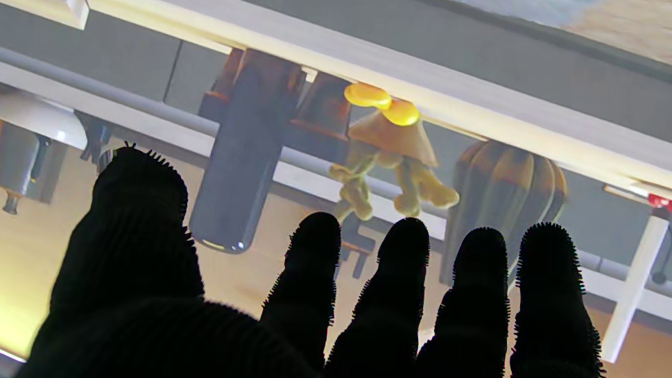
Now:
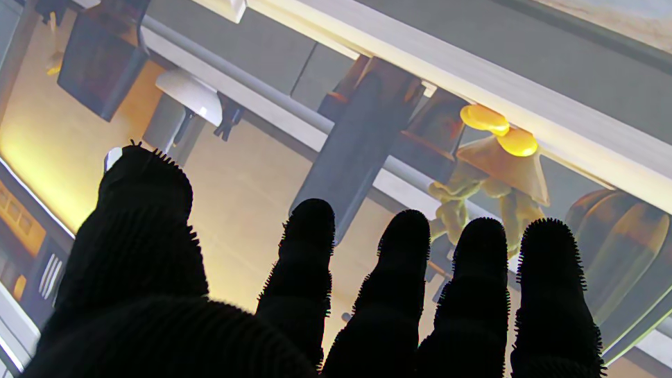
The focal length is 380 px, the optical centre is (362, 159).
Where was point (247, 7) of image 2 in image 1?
[91, 9]
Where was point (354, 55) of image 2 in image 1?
[226, 50]
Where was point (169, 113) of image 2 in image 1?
[17, 144]
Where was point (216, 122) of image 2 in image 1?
[80, 145]
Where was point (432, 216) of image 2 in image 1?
[337, 198]
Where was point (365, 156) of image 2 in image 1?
[259, 152]
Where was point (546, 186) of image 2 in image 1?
[432, 148]
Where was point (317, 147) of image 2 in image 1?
[205, 152]
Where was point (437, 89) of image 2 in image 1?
[318, 73]
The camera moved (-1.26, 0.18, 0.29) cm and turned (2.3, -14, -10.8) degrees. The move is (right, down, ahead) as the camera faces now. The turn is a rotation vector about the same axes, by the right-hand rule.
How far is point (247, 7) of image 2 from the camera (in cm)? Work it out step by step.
Match in image 1: (91, 9)
Lens distortion: small
With the camera's turn undone = (91, 9) rotated by (-2.3, 14, 10.8) degrees = (241, 9)
Parallax in x = 241 - 247 = -6 px, too small to triangulate
Depth by eye ≈ 56.4 cm
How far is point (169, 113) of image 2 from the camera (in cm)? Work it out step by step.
Match in image 1: (17, 144)
Lens distortion: small
With the camera's turn undone = (17, 144) rotated by (-2.3, 14, 10.8) degrees = (164, 114)
Parallax in x = 164 - 169 = -5 px, too small to triangulate
Depth by eye ≈ 60.0 cm
